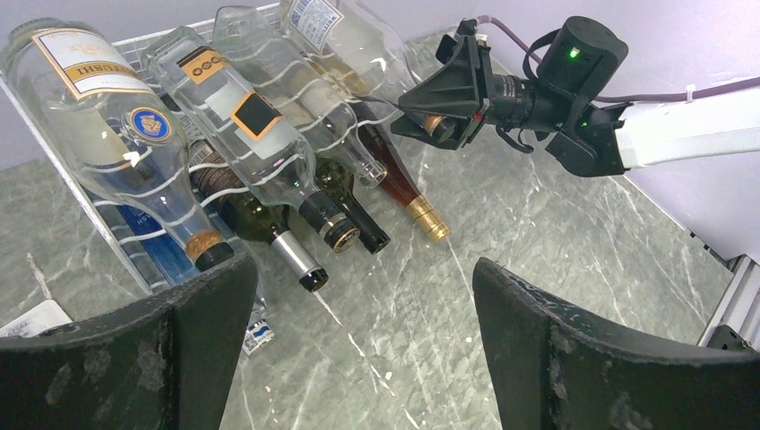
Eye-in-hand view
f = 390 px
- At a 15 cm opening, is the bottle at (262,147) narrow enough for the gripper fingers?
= yes
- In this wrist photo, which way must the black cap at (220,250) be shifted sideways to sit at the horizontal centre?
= right
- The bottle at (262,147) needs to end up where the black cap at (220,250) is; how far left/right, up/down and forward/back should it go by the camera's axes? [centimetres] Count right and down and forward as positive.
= [-1.8, +8.5, -4.5]
